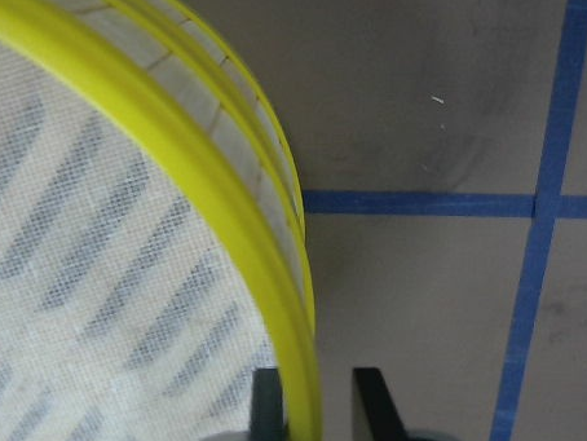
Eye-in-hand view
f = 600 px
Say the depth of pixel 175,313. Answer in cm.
16.9 cm
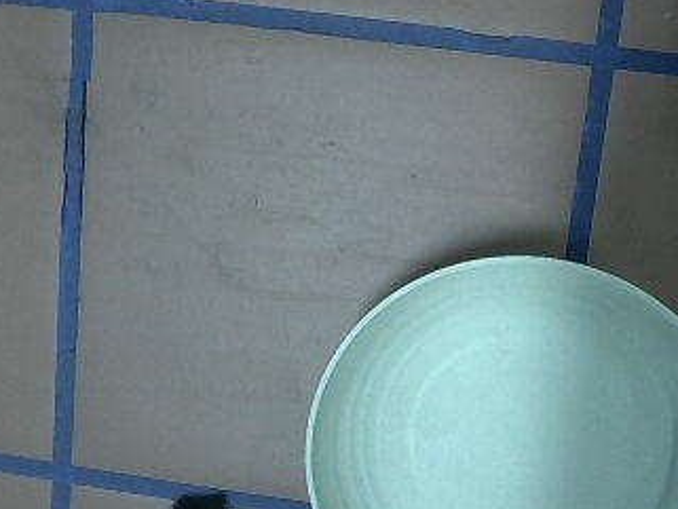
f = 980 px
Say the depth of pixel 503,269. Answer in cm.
43.2 cm
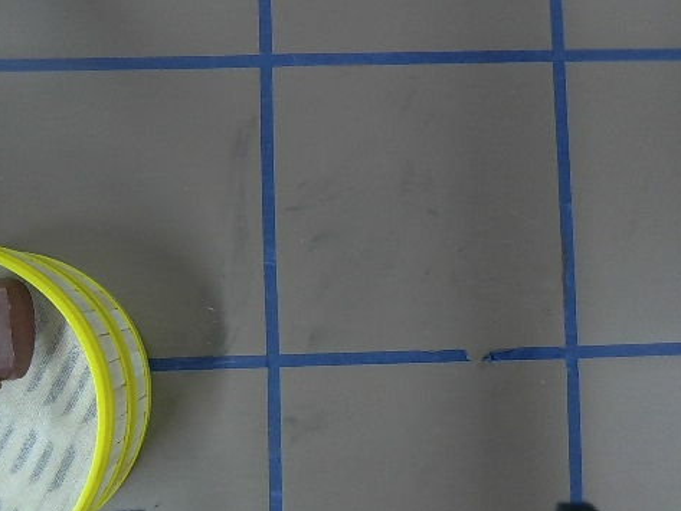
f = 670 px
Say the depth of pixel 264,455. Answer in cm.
51.0 cm
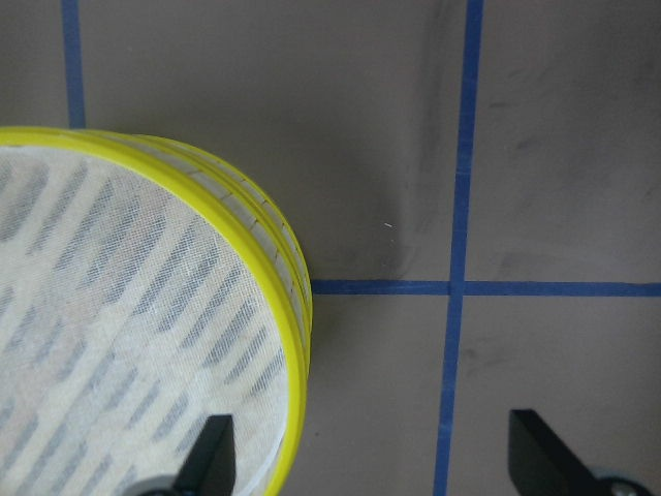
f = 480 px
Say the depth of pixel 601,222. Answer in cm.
31.4 cm
